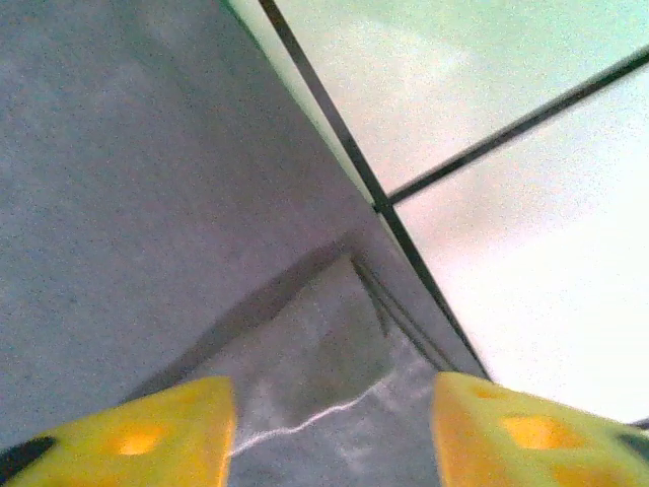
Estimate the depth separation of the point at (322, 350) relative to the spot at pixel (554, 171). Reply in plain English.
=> The front-to-back separation from the spot at pixel (554, 171) back to the point at (322, 350) is 2.9 centimetres.
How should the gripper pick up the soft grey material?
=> Pinch a raised fold gently and lift it slowly so it doesn't slip or snag.
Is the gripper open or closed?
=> Open
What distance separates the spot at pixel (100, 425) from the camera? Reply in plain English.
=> From where the picture was taken, the spot at pixel (100, 425) is about 6.8 centimetres away.
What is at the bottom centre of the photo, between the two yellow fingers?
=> Grey folded fabric
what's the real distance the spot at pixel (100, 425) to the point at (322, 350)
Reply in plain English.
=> The spot at pixel (100, 425) and the point at (322, 350) sit about 8.2 centimetres from each other.
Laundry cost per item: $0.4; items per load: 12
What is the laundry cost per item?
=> $0.4
